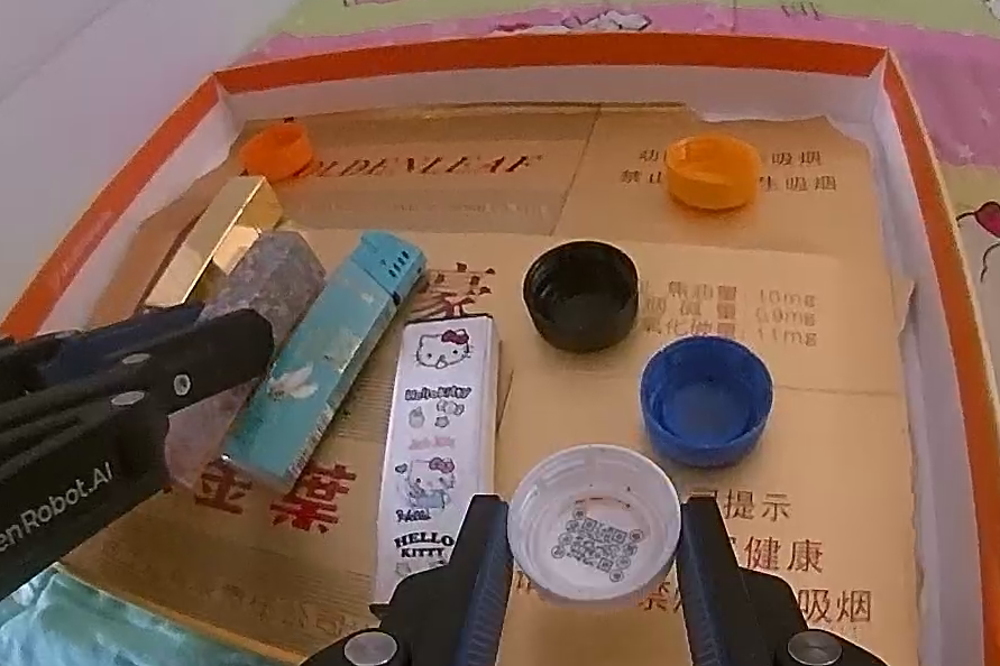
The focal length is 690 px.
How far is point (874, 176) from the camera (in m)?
0.219
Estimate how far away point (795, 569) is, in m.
0.142
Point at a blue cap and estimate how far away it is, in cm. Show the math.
Pixel: (705, 400)
Edge pixels: (639, 402), (772, 402)
Span in the image = 772 - 639 = 133 px
Real span ≈ 3.1 cm
Depth = focal length × real span / span in the image = 690 × 3.1 / 133 = 16.1 cm
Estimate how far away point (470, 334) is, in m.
0.175
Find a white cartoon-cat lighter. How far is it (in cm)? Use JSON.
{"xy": [439, 434], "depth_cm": 15.7}
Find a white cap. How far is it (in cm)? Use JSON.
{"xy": [596, 540], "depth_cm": 11.9}
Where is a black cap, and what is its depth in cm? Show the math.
Pixel: (581, 296)
Edge pixels: (528, 314), (639, 280)
Span in the image = √((639 - 528)² + (314 - 280)²) = 116 px
Real span ≈ 3.1 cm
Depth = focal length × real span / span in the image = 690 × 3.1 / 116 = 18.4 cm
